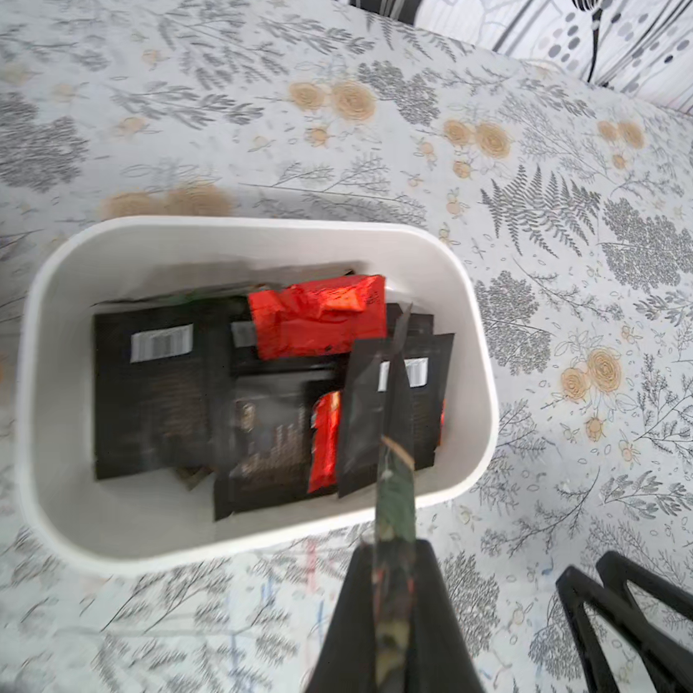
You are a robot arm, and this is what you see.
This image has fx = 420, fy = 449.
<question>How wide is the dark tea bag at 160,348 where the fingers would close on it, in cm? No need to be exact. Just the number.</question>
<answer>8</answer>
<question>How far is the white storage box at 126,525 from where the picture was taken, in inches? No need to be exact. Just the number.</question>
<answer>9</answer>
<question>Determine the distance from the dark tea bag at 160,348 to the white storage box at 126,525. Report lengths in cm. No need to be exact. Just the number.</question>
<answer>9</answer>
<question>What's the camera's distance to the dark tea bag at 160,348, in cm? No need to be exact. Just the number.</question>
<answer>24</answer>
